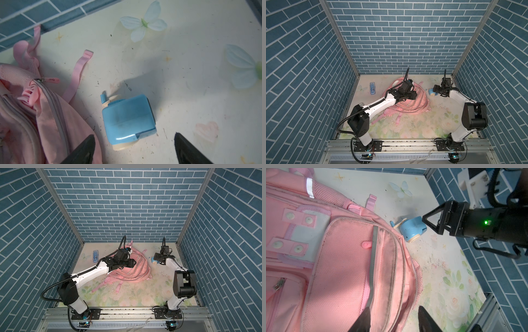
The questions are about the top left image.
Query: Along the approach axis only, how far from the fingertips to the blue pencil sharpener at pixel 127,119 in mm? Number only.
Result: 42
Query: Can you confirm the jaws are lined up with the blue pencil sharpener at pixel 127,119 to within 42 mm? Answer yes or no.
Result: Yes
